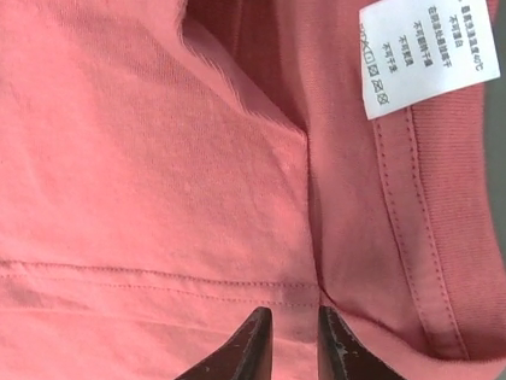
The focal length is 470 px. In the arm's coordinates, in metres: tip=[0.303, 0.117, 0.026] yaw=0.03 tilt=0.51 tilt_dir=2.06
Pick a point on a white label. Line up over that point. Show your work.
White label: pixel (428, 35)
Where the gripper would land: (302, 297)
Error right in the image ≈ 0.031 m
Error up in the image ≈ 0.081 m
Image right, in the arm's axes = (cos(yaw), sin(yaw)) = (cos(0.03), sin(0.03)) = (1.000, 0.030)
Image up, in the arm's axes = (-sin(yaw), cos(yaw)) = (-0.030, 1.000)
Move = error right × image right + error up × image up = 0.031 × (1.000, 0.030) + 0.081 × (-0.030, 1.000) = (0.029, 0.082) m
Goal = tip + move = (0.303, 0.117) + (0.029, 0.082) = (0.332, 0.199) m
Distance to move = √(0.029² + 0.082²) = 0.087 m
Lined up to begin with (within 0.02 m)? 0.087 ≥ 0.02, so no
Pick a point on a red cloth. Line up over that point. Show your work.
Red cloth: pixel (154, 161)
Where the gripper would land: (302, 297)
Error right in the image ≈ -0.048 m
Error up in the image ≈ 0.044 m
Image right, in the arm's axes = (cos(yaw), sin(yaw)) = (cos(0.03), sin(0.03)) = (1.000, 0.030)
Image up, in the arm's axes = (-sin(yaw), cos(yaw)) = (-0.030, 1.000)
Move = error right × image right + error up × image up = -0.048 × (1.000, 0.030) + 0.044 × (-0.030, 1.000) = (-0.049, 0.043) m
Goal = tip + move = (0.303, 0.117) + (-0.049, 0.043) = (0.254, 0.160) m
Distance to move = √((-0.049)² + 0.043²) = 0.065 m
Lined up to begin with (within 0.02 m)? 0.065 ≥ 0.02, so no
